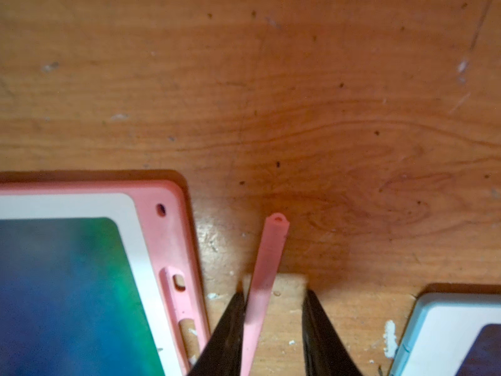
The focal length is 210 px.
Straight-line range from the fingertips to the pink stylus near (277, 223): 1.6in.
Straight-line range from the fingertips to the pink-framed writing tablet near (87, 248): 3.2in.
